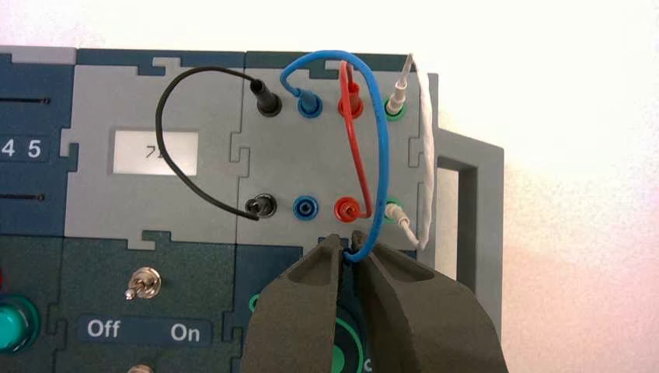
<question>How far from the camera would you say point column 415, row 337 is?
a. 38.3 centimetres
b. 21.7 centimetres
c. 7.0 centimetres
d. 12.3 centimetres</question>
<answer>c</answer>
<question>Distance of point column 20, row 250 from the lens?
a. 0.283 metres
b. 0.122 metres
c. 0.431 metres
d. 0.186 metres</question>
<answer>d</answer>
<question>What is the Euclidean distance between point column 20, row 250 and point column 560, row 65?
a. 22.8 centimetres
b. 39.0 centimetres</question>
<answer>b</answer>
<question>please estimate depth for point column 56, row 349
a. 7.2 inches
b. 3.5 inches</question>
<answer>a</answer>
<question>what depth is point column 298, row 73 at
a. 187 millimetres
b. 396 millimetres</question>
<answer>a</answer>
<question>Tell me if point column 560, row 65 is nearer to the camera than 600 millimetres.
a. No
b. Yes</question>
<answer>b</answer>
